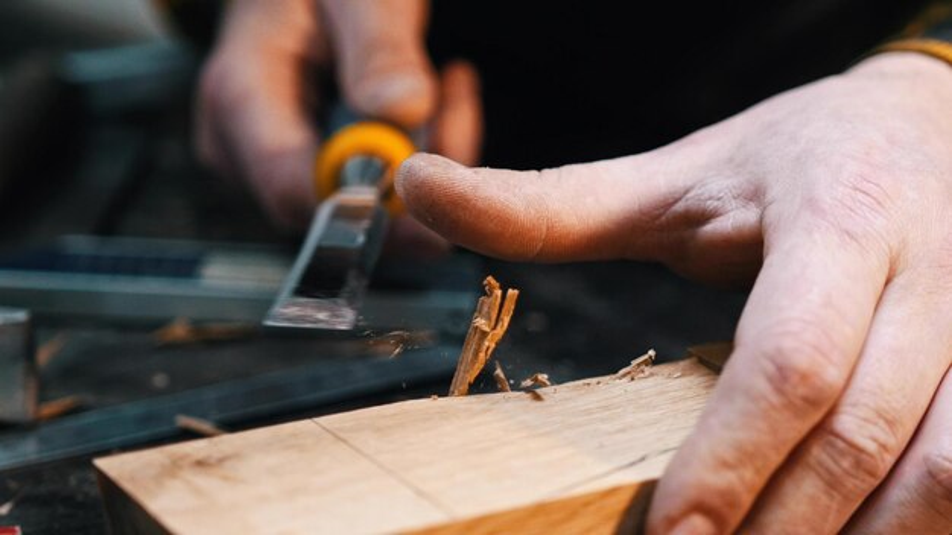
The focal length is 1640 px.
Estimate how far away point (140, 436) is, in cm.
34.9
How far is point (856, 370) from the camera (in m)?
0.285
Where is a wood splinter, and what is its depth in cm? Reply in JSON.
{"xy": [484, 335], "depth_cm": 29.7}
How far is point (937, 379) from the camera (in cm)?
29.7
